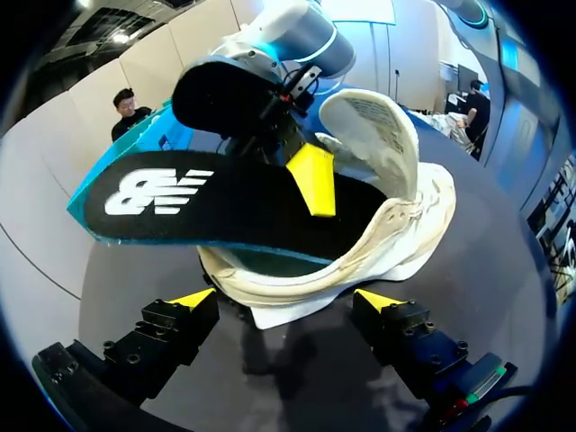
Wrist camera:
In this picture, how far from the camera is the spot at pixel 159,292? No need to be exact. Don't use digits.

twenty-one centimetres

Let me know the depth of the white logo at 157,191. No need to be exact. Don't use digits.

seven centimetres

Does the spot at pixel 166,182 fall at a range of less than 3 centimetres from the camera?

nope

